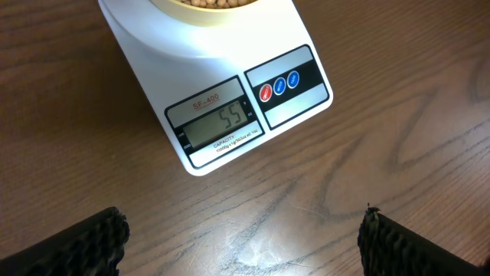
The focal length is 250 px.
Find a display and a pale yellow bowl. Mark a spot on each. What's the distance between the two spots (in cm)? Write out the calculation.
Display: at (218, 123), depth ≈ 20.6 cm
Pale yellow bowl: at (200, 16), depth ≈ 15.4 cm
Gap across the image ≈ 6.3 cm
Depth gap = 20.6 - 15.4 = 5.2 cm
Distance = sqrt(gap across the image^2 + depth gap^2) = sqrt(6.3^2 + 5.2^2) = 8.2 cm
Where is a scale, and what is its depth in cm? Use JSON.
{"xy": [232, 77], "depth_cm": 20.8}
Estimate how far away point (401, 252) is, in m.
0.076
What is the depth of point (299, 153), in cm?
24.0
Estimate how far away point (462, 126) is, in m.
0.285
